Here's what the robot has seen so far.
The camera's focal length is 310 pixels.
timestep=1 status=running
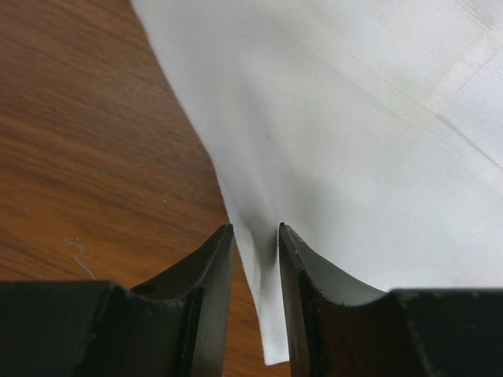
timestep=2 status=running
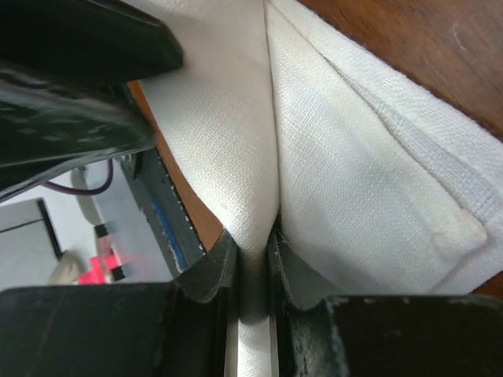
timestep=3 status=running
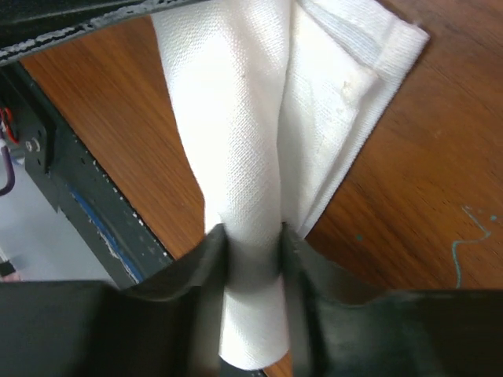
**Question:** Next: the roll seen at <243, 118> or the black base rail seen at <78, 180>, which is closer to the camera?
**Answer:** roll

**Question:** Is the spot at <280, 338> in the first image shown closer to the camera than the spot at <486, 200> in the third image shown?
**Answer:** no

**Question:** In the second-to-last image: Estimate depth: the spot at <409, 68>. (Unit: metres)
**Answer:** 0.081

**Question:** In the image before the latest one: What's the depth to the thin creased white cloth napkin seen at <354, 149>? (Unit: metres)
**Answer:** 0.101

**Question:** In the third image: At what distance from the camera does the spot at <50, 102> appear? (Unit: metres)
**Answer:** 0.261

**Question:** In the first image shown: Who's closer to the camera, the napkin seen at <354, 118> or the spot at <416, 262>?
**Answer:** napkin seen at <354, 118>

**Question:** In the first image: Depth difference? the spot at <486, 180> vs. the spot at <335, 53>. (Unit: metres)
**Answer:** 0.020

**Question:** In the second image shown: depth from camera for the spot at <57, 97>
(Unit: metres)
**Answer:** 0.067

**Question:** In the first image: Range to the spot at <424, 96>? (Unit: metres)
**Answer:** 0.139

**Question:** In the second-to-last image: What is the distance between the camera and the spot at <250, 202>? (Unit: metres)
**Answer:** 0.114

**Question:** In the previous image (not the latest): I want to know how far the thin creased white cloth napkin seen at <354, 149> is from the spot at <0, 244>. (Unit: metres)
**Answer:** 2.437

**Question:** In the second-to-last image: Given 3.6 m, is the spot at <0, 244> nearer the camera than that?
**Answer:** yes

